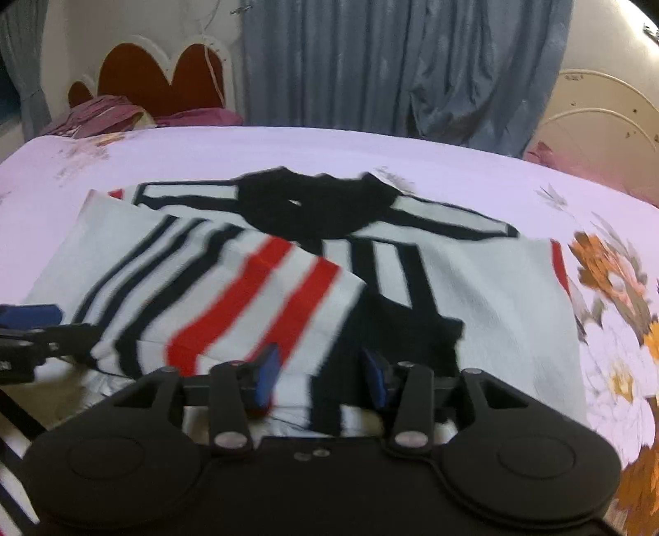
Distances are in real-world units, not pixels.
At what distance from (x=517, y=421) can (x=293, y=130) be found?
452 millimetres

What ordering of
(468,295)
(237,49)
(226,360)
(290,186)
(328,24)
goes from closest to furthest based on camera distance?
(226,360) < (468,295) < (290,186) < (328,24) < (237,49)

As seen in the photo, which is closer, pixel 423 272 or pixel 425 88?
pixel 423 272

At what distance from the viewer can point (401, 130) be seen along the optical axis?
1.261 meters

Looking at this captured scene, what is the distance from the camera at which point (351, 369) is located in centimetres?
15.2

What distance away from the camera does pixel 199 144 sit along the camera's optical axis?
388 millimetres

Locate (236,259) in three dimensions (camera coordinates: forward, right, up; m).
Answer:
(0.191, -0.055, 0.013)

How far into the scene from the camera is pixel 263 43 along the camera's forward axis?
1.074m

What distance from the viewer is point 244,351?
0.498ft

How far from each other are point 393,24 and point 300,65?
1.514ft

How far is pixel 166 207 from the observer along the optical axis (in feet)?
0.859

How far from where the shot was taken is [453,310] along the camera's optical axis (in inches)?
7.17

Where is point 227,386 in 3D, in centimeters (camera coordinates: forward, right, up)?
(8.4, -2.8, -3.1)

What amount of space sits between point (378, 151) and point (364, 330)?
0.904 feet

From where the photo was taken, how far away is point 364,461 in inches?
2.07

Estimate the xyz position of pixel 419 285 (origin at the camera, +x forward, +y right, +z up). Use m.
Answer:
(0.199, 0.065, -0.003)

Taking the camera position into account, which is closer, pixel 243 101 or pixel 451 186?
pixel 451 186

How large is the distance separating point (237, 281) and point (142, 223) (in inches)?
5.36

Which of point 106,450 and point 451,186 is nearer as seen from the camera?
point 106,450

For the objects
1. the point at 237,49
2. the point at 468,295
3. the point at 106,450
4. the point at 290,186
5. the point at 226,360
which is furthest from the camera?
the point at 237,49

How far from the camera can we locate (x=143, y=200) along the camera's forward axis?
0.886ft

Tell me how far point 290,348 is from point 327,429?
4.7 cm

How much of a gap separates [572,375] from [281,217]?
248 mm
